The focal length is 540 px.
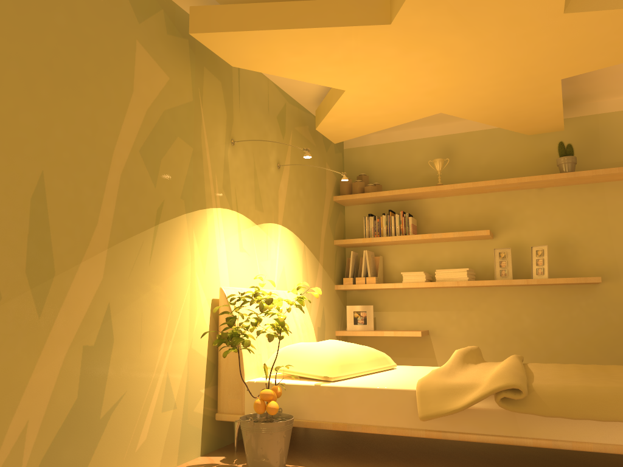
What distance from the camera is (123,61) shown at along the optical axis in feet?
8.23

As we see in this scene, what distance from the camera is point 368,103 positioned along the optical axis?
3684 mm

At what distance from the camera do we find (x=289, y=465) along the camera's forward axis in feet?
8.71

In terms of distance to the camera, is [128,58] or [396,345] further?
[396,345]

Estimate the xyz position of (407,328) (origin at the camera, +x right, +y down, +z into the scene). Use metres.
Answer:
(0.85, 0.83, 4.76)

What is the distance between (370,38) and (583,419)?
2.04 meters

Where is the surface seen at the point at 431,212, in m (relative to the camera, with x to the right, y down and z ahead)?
(1.07, -0.19, 4.80)

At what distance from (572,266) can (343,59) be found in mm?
2589

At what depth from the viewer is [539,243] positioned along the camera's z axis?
441cm

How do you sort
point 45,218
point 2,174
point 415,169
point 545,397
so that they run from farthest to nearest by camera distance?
point 415,169 > point 545,397 > point 45,218 > point 2,174

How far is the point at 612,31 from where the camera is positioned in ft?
9.08

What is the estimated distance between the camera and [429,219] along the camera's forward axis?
15.7ft

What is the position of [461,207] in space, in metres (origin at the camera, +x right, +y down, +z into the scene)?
(1.31, -0.23, 4.70)

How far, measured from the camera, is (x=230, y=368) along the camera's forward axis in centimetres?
294

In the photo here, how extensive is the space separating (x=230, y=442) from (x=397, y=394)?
1.12m

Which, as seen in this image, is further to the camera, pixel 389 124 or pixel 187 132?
pixel 389 124

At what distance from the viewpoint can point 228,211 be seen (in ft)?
10.7

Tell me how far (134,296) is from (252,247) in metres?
1.12

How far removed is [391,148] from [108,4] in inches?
121

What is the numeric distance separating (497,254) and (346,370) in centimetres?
206

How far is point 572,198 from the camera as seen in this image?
4349 millimetres

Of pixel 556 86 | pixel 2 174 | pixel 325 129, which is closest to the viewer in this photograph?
pixel 2 174

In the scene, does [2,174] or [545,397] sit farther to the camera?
[545,397]
